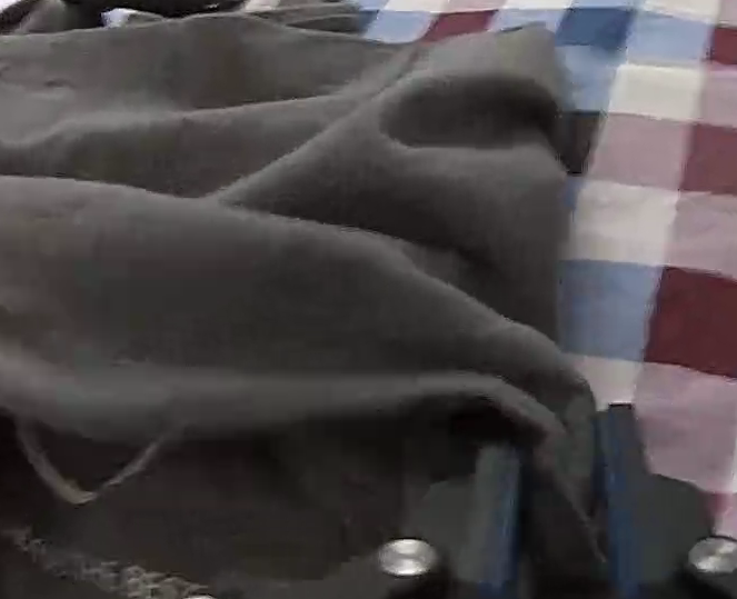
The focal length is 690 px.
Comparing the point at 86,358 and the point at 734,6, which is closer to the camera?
the point at 86,358

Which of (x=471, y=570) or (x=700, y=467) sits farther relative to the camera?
(x=700, y=467)

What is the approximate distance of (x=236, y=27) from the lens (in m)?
0.207

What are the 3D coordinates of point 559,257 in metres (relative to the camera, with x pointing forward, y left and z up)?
(0.146, -0.042, 0.009)

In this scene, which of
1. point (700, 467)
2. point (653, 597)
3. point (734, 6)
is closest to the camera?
point (653, 597)

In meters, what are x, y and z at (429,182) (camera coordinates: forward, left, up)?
(0.141, -0.012, 0.024)

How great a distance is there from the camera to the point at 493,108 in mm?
159

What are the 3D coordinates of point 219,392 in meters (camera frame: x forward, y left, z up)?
(0.128, 0.029, -0.018)

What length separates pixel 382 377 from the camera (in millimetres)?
126

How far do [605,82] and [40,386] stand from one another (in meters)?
0.168

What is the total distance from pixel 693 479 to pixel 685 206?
0.069 meters

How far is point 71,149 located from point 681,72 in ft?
0.573

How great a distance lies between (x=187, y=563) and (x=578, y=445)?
82mm

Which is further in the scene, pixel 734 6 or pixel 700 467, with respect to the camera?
pixel 734 6

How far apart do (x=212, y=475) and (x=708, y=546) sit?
97 millimetres

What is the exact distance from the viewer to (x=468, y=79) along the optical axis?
15.7 centimetres

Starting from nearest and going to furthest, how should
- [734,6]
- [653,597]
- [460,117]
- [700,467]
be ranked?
[653,597] < [700,467] < [460,117] < [734,6]

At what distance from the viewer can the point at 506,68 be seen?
0.528ft

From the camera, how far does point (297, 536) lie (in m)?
0.130

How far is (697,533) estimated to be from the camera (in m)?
0.079

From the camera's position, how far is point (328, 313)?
0.128 meters

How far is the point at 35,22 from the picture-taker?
0.871 feet

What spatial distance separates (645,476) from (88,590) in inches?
4.63
